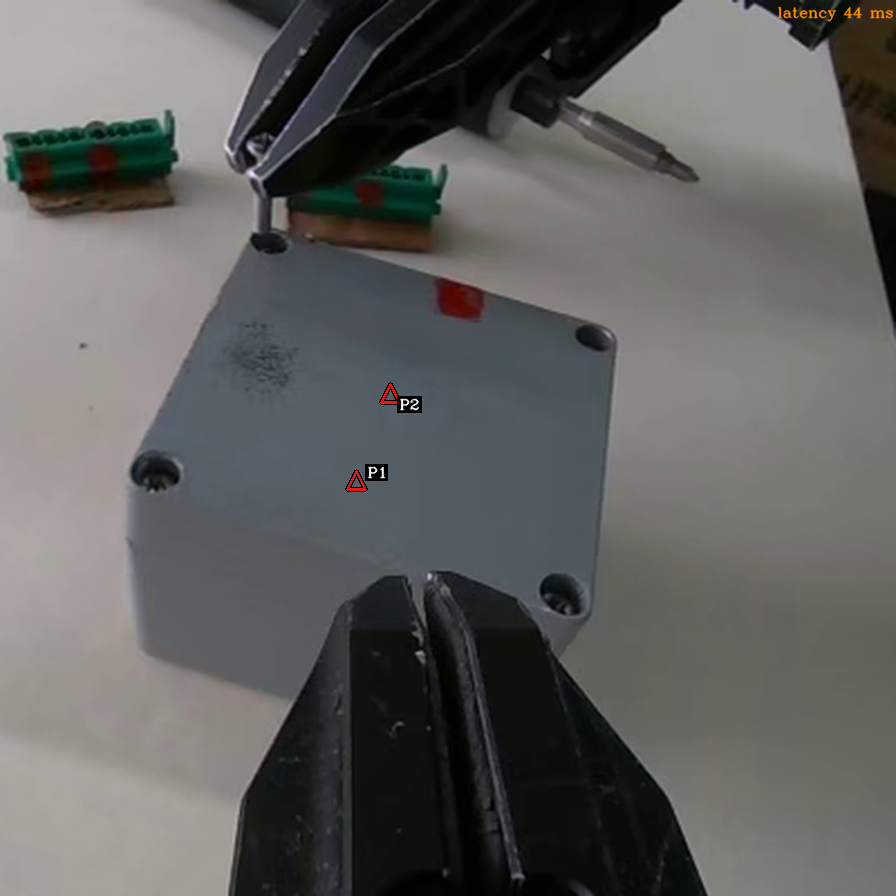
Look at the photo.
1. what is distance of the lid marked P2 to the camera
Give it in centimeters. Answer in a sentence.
I'd estimate 16.0 cm.
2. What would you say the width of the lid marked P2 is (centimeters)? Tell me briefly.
7.6 cm, roughly.
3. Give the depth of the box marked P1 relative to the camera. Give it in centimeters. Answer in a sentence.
It's 14.7 cm away.
